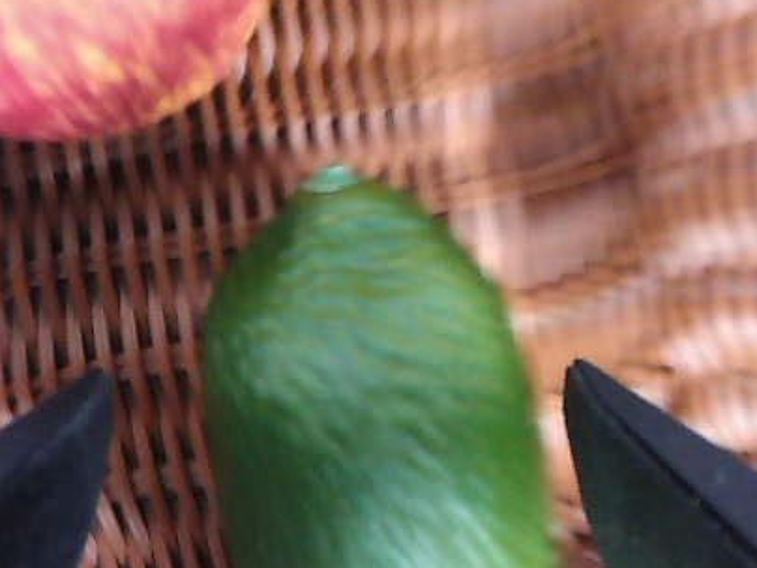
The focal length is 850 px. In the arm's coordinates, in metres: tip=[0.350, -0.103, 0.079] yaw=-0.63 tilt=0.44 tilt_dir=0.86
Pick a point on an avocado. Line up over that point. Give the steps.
Avocado: pixel (375, 418)
Where the gripper would land: (348, 389)
Gap right in the image ≈ 0.004 m
Gap up in the image ≈ -0.003 m
Image right, in the arm's axes = (cos(yaw), sin(yaw)) = (cos(-0.63), sin(-0.63)) = (0.808, -0.589)
Image up, in the arm's axes = (-sin(yaw), cos(yaw)) = (0.589, 0.808)
Move = gap right * image right + gap up * image up = 0.004 * (0.808, -0.589) + (-0.003) * (0.589, 0.808) = (0.001, -0.005) m
Goal = tip + move = (0.350, -0.103) + (0.001, -0.005) = (0.351, -0.108) m
Distance to move = sqrt(0.001^2 + (-0.005)^2) = 0.005 m
Lined up before moving (within 0.02 m)? 0.005 < 0.02, so yes
